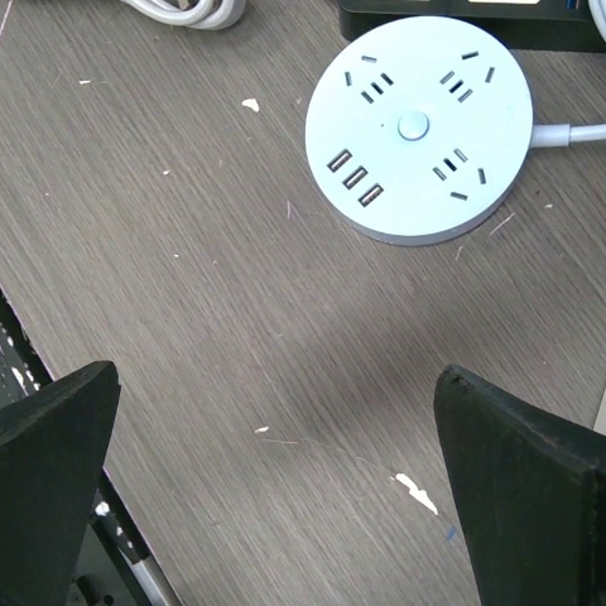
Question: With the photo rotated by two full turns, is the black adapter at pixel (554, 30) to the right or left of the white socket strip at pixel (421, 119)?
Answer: Right.

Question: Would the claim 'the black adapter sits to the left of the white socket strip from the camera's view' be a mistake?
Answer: Yes.

